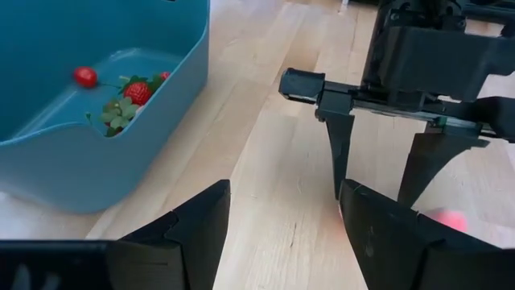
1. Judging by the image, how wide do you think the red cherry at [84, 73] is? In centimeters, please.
About 2.6cm
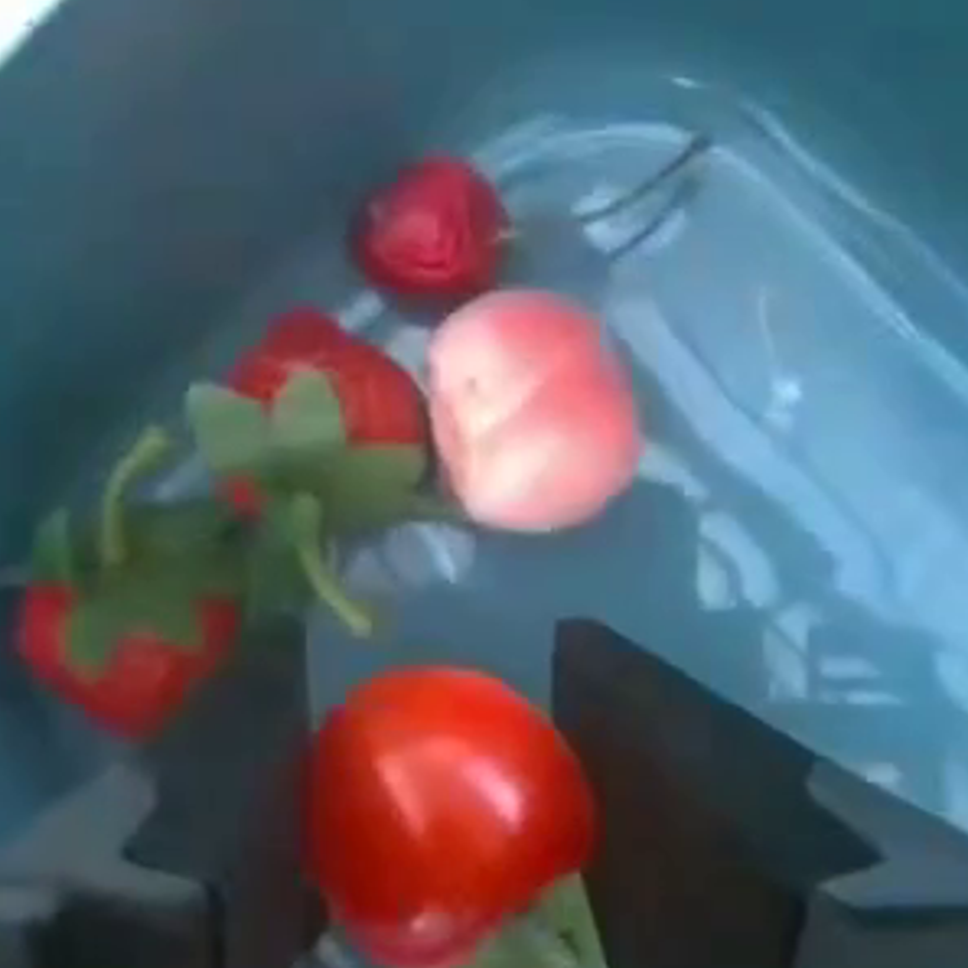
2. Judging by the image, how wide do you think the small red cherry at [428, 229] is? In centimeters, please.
About 2.3cm
